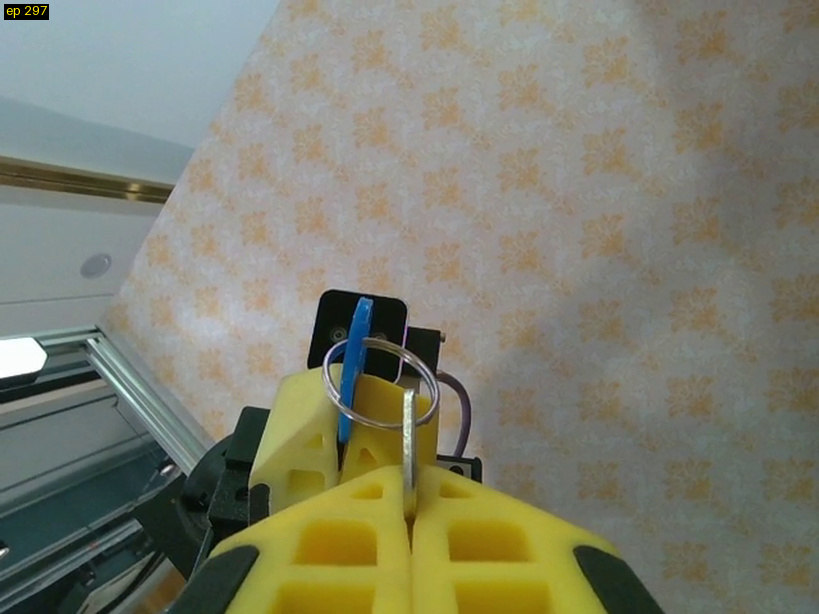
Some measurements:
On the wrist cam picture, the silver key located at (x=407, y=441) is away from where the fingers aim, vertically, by 0.5 in up.
